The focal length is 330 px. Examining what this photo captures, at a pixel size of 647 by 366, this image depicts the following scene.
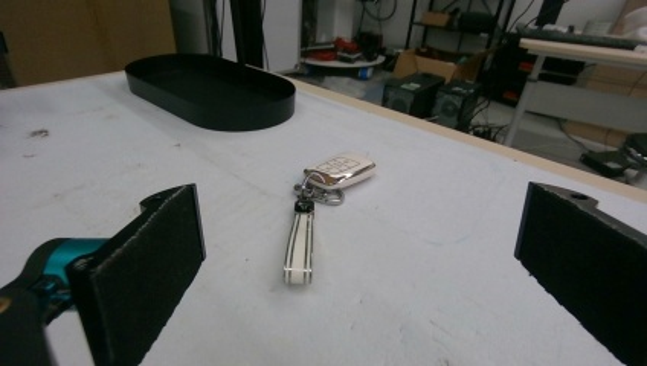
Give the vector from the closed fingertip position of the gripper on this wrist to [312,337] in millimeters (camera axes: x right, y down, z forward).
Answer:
(-15, 80, 72)

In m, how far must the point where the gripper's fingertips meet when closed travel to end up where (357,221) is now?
0.163

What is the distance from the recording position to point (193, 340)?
17.9 centimetres

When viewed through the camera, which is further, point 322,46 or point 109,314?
point 322,46

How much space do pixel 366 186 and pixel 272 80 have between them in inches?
10.70

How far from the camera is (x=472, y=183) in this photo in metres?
0.332

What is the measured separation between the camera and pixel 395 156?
37.2 cm

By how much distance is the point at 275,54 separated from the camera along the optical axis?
233.2cm

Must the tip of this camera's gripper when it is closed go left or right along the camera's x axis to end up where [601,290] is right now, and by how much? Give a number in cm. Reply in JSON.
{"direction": "right", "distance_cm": 5.1}

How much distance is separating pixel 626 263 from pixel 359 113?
0.426 meters

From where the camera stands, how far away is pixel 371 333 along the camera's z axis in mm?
189

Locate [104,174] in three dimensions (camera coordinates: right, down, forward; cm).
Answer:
(-20.3, -0.7, 30.6)

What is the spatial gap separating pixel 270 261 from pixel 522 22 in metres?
3.127

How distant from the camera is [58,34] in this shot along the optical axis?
1348 millimetres

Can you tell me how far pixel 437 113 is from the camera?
1743 mm

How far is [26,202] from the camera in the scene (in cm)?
26.7

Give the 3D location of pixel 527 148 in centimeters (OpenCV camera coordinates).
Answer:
(116.4, -19.3, 188.2)

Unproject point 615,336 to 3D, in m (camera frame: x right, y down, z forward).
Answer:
(0.060, 0.032, 0.068)

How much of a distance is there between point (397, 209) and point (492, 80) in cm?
271.8

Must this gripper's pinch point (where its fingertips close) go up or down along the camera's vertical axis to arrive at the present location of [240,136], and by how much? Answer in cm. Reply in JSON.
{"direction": "up", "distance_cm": 6.1}

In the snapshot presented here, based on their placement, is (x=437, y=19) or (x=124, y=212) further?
(x=437, y=19)

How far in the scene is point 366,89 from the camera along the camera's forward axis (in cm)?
277.9

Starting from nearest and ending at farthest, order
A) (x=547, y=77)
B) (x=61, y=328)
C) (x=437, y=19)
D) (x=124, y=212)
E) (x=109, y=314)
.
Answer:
(x=109, y=314)
(x=61, y=328)
(x=124, y=212)
(x=547, y=77)
(x=437, y=19)

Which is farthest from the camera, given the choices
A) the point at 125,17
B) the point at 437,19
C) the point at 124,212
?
the point at 437,19

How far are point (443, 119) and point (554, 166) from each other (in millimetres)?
1401

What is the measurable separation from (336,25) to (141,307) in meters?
3.291

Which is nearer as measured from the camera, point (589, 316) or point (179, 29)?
point (589, 316)
